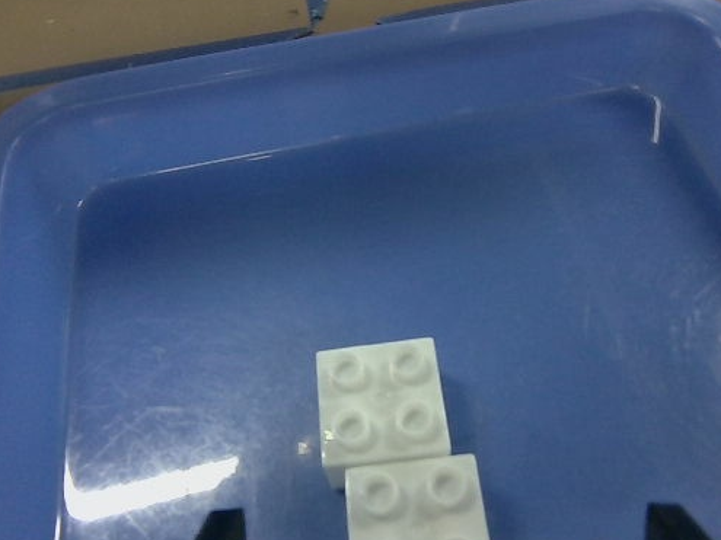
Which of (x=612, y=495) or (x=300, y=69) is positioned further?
(x=300, y=69)

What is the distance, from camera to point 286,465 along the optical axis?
0.187 metres

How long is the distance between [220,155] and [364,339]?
0.094 meters

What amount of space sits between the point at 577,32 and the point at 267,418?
0.564ft

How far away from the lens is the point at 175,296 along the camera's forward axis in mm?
222

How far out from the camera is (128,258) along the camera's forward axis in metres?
0.233

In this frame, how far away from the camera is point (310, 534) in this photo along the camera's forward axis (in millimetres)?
176

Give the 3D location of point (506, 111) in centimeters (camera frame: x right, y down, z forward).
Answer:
(5.5, -6.0, 25.6)

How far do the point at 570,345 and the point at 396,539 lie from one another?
8.0cm

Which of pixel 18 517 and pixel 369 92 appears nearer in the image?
pixel 18 517

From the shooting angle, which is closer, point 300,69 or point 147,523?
point 147,523

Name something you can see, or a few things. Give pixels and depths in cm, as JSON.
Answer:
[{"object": "white blocks", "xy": [402, 478], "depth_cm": 16.2}, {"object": "blue tray", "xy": [9, 224], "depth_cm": 21.8}]

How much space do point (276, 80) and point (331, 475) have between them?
13.6 centimetres

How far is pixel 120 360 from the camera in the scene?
21.0 centimetres

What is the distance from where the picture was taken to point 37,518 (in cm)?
18.1

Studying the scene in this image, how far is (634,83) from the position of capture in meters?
0.253

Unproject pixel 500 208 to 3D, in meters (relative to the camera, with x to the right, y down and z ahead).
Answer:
(0.048, -0.021, 0.230)

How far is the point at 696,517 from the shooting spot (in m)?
0.169
